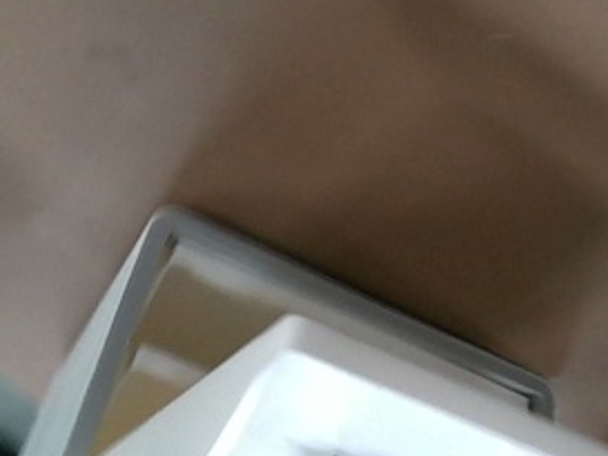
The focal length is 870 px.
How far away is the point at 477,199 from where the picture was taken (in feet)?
1.370

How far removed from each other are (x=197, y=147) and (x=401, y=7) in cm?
15.4

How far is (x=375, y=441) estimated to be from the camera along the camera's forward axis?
0.293m

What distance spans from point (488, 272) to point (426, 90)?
0.459 feet

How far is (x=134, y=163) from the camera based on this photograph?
0.478 m

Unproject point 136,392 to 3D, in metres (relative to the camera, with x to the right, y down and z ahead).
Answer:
(-0.088, 0.088, 0.456)

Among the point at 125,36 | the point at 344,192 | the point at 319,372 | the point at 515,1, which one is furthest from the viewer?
the point at 344,192

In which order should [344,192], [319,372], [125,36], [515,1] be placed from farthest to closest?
[344,192], [125,36], [515,1], [319,372]

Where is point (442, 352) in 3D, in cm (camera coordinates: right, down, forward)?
(8.6, 7.7, 53.0)

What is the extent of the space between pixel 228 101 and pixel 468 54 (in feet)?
0.399

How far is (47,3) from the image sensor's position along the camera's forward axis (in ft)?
1.279

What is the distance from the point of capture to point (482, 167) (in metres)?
0.398

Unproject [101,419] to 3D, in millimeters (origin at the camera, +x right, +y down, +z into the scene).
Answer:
(-100, 95, 425)

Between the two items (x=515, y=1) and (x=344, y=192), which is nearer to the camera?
(x=515, y=1)

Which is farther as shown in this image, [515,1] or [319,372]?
[515,1]

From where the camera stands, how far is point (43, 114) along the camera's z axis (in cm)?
46.4

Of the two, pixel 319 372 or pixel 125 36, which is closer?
pixel 319 372

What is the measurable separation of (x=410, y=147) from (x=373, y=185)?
38 millimetres

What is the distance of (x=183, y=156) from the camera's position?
0.459 meters

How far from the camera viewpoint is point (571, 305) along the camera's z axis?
47.3 centimetres

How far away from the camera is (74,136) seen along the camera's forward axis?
1.548 ft

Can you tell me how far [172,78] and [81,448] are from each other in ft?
0.598

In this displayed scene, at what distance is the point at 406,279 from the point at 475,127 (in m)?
0.141
